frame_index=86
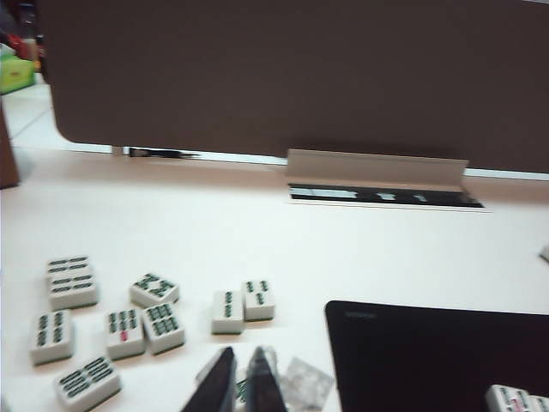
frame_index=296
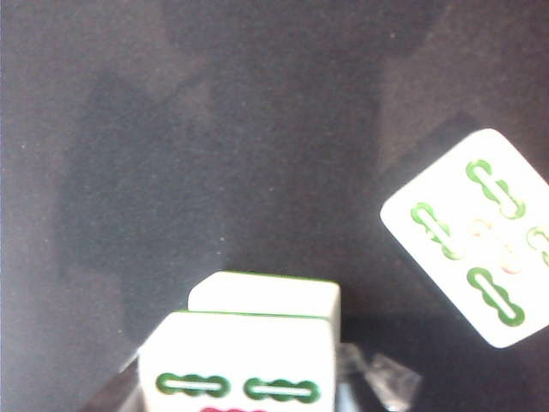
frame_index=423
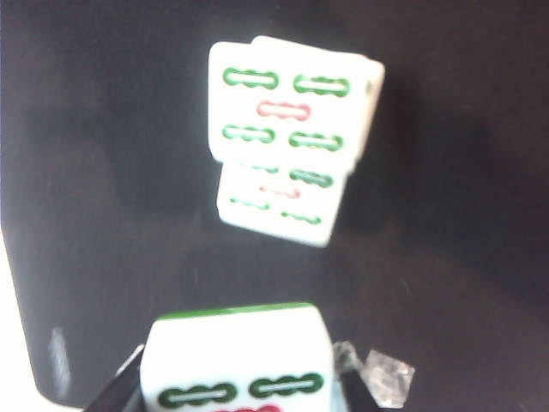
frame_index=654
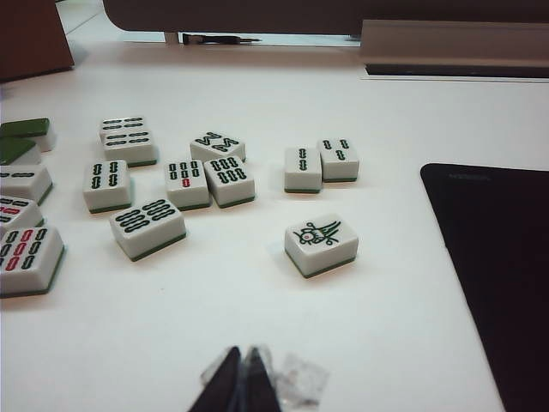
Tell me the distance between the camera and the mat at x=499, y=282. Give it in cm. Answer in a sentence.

The mat at x=499, y=282 appears at a camera distance of 26.5 cm.

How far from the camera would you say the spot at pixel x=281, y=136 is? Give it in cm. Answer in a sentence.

The spot at pixel x=281, y=136 has a depth from the camera of 42.8 cm.

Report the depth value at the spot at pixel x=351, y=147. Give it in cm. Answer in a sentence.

Along the camera's viewing axis, the spot at pixel x=351, y=147 is 36.7 cm out.

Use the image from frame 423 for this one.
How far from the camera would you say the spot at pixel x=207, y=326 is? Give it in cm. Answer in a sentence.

From where the picture was taken, the spot at pixel x=207, y=326 is about 9.3 cm away.

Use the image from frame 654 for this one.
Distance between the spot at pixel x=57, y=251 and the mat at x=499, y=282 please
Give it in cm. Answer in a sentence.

The actual distance between the spot at pixel x=57, y=251 and the mat at x=499, y=282 is close to 30.1 cm.

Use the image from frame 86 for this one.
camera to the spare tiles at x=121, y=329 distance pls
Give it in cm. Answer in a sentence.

The camera sees the spare tiles at x=121, y=329 at a depth of 37.4 cm.

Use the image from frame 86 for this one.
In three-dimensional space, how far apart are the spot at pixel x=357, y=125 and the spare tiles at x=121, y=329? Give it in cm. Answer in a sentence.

The real-world distance between the spot at pixel x=357, y=125 and the spare tiles at x=121, y=329 is approximately 55.5 cm.

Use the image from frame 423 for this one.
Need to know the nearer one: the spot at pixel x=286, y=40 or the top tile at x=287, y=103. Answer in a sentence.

Of the spot at pixel x=286, y=40 and the top tile at x=287, y=103, the one in front from the camera's view is the top tile at x=287, y=103.

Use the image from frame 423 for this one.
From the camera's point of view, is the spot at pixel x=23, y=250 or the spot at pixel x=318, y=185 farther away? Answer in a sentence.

Of the spot at pixel x=318, y=185 and the spot at pixel x=23, y=250, the more remote from the camera is the spot at pixel x=23, y=250.

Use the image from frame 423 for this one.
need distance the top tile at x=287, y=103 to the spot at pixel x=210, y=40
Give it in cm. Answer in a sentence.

A string stretched from the top tile at x=287, y=103 to the spot at pixel x=210, y=40 would measure 5.9 cm.

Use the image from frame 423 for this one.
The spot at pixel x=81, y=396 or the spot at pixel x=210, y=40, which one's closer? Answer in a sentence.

Of the spot at pixel x=210, y=40 and the spot at pixel x=81, y=396, the shallower in depth is the spot at pixel x=210, y=40.

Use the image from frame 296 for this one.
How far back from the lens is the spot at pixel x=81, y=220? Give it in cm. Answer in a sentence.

The camera is separated from the spot at pixel x=81, y=220 by 15.3 cm.

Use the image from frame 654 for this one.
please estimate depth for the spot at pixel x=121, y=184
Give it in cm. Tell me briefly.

The spot at pixel x=121, y=184 sits 31.3 cm from the camera.

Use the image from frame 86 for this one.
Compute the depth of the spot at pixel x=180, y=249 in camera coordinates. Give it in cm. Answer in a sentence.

From the look of it, the spot at pixel x=180, y=249 is 52.6 cm from the camera.

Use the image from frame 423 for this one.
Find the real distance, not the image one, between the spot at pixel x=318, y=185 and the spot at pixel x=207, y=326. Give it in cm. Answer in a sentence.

The straight-line distance between the spot at pixel x=318, y=185 and the spot at pixel x=207, y=326 is 7.0 cm.

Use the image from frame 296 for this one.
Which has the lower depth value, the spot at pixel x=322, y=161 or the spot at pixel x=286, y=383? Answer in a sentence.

Checking the spot at pixel x=322, y=161 against the spot at pixel x=286, y=383, the one with less depth is the spot at pixel x=286, y=383.

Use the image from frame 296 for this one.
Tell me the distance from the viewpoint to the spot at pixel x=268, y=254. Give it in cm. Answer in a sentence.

The z-distance from the camera to the spot at pixel x=268, y=254 is 13.2 cm.

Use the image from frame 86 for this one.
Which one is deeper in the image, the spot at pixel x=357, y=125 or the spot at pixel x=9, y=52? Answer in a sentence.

In terms of distance to the camera, between the spot at pixel x=9, y=52 and the spot at pixel x=357, y=125 the larger belongs to the spot at pixel x=9, y=52.

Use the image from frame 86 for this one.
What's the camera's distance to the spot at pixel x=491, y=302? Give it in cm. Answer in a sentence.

The spot at pixel x=491, y=302 appears at a camera distance of 51.0 cm.

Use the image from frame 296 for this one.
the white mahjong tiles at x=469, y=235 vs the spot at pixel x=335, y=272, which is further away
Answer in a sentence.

Of the pair the white mahjong tiles at x=469, y=235 and the spot at pixel x=335, y=272, the one farther out is the spot at pixel x=335, y=272.

